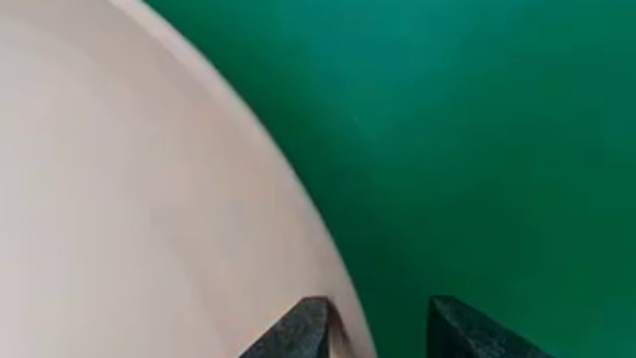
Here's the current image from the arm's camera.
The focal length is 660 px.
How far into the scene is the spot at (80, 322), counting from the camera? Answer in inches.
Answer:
4.8
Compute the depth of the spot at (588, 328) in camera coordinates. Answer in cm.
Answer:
10.3
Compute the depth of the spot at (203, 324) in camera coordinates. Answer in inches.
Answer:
4.5
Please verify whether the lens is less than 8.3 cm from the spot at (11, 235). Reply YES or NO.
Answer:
NO.
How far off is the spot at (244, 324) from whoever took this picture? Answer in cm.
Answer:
11.1
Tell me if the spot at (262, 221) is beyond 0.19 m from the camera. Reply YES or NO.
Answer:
NO.
